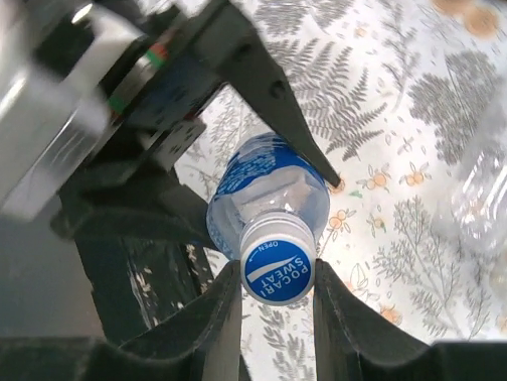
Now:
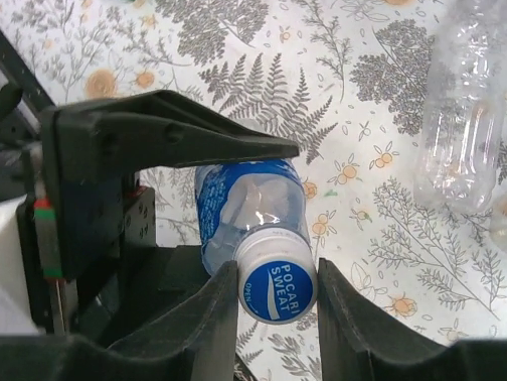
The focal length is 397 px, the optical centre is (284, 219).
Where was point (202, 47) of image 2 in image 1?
[278, 19]
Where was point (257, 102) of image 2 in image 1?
[314, 87]
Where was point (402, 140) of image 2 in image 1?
[438, 166]
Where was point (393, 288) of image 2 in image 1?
[385, 298]
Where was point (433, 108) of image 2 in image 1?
[476, 145]
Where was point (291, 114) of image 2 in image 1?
[342, 108]
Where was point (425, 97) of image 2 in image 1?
[472, 132]
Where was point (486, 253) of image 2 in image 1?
[480, 293]
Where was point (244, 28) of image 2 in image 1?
[324, 13]
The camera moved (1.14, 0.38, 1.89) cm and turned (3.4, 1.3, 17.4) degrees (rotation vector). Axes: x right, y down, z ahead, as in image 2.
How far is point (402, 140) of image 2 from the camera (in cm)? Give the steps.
In image 1: (438, 166)
Lens distortion: small
With the camera's turn undone = (438, 166) rotated by (-3.4, -1.3, -17.4) degrees = (408, 148)
Parallax in y = 148 - 140 = 8 px, too small to triangulate
Depth by eye: about 36.9 cm
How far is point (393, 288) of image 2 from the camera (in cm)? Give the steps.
In image 1: (385, 298)
Lens distortion: small
With the camera's turn undone = (385, 298) rotated by (-3.4, -1.3, -17.4) degrees = (399, 289)
Parallax in x = 399 - 393 = 6 px, too small to triangulate
Depth by eye: about 35.9 cm
